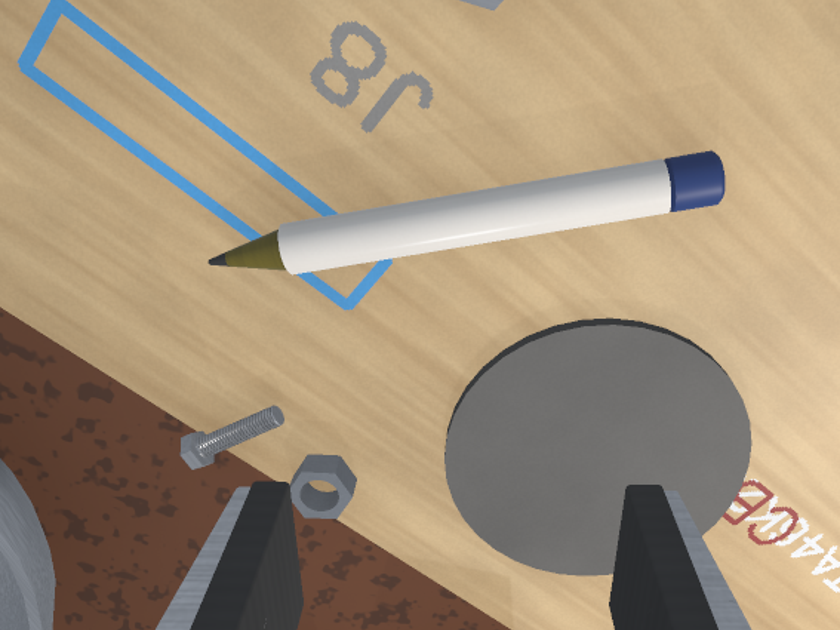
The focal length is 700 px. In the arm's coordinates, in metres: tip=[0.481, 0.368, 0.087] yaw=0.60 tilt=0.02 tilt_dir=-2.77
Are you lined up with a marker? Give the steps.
Marker: at (486, 215)
Where the gripper would land: (465, 325)
Error right in the image ~ 0.005 m
Error up in the image ~ 0.033 m
Image right, in the arm's axes = (cos(yaw), sin(yaw)) = (cos(0.60), sin(0.60)) = (0.825, 0.565)
Image up, in the arm's axes = (-sin(yaw), cos(yaw)) = (-0.565, 0.825)
Move = error right * image right + error up * image up = 0.005 * (0.825, 0.565) + 0.033 * (-0.565, 0.825) = (-0.015, 0.030) m
Target = tip + move = (0.481, 0.368) + (-0.015, 0.030) = (0.466, 0.398) m
Length of the move = sqrt((-0.015)**2 + 0.030**2) = 0.034 m
Lined up (within 0.02 m)? 0.034 >= 0.02, so no
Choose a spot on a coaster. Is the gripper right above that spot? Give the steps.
Coaster: at (591, 439)
Where the gripper would land: (465, 325)
Error right in the image ~ 0.035 m
Error up in the image ~ -0.031 m
Image right, in the arm's axes = (cos(yaw), sin(yaw)) = (cos(0.60), sin(0.60)) = (0.825, 0.565)
Image up, in the arm's axes = (-sin(yaw), cos(yaw)) = (-0.565, 0.825)
Move = error right * image right + error up * image up = 0.035 * (0.825, 0.565) + (-0.031) * (-0.565, 0.825) = (0.046, -0.006) m
Target = tip + move = (0.481, 0.368) + (0.046, -0.006) = (0.527, 0.362) m
Length of the move = sqrt(0.046**2 + (-0.006)**2) = 0.046 m
Lined up (within 0.02 m)? 0.046 >= 0.02, so no
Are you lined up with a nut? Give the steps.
Nut: at (320, 498)
Where the gripper would land: (465, 325)
Error right in the image ~ -0.041 m
Error up in the image ~ -0.054 m
Image right, in the arm's axes = (cos(yaw), sin(yaw)) = (cos(0.60), sin(0.60)) = (0.825, 0.565)
Image up, in the arm's axes = (-sin(yaw), cos(yaw)) = (-0.565, 0.825)
Move = error right * image right + error up * image up = -0.041 * (0.825, 0.565) + (-0.054) * (-0.565, 0.825) = (-0.003, -0.068) m
Target = tip + move = (0.481, 0.368) + (-0.003, -0.068) = (0.478, 0.300) m
Length of the move = sqrt((-0.003)**2 + (-0.068)**2) = 0.068 m
Lined up (within 0.02 m)? 0.068 >= 0.02, so no
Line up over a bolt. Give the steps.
Bolt: at (227, 436)
Where the gripper would land: (465, 325)
Error right in the image ~ -0.063 m
Error up in the image ~ -0.031 m
Image right, in the arm's axes = (cos(yaw), sin(yaw)) = (cos(0.60), sin(0.60)) = (0.825, 0.565)
Image up, in the arm's axes = (-sin(yaw), cos(yaw)) = (-0.565, 0.825)
Move = error right * image right + error up * image up = -0.063 * (0.825, 0.565) + (-0.031) * (-0.565, 0.825) = (-0.034, -0.061) m
Target = tip + move = (0.481, 0.368) + (-0.034, -0.061) = (0.447, 0.307) m
Length of the move = sqrt((-0.034)**2 + (-0.061)**2) = 0.070 m
Lined up already (within 0.02 m)? 0.070 >= 0.02, so no
